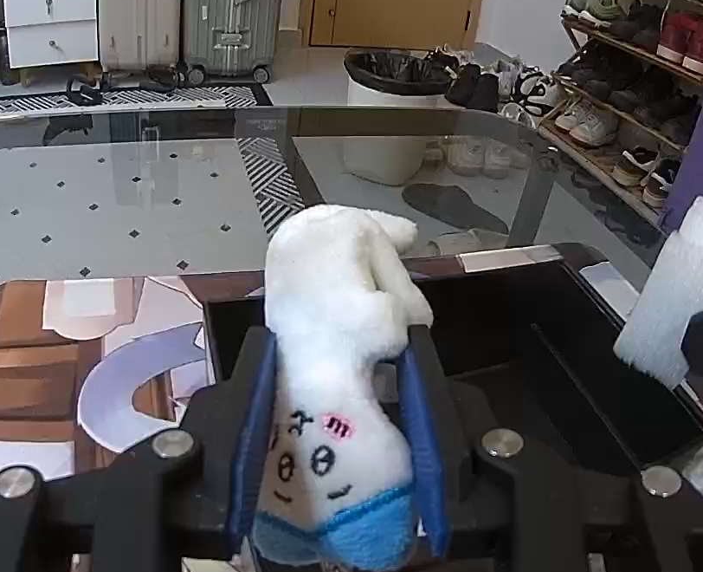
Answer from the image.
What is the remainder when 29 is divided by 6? The remainder is 5.
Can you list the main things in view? Plush toy, gripper, black box, glass table, trash bin, shoes, suitcases
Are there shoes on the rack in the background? Yes, several pairs.
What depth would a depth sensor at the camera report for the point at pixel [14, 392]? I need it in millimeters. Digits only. 224
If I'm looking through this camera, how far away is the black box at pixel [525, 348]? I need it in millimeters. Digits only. 272
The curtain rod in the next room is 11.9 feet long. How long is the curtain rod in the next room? The curtain rod is 11.9 feet long.
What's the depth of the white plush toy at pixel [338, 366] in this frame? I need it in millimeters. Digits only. 112
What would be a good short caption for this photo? Robot gripper holding a plush toy
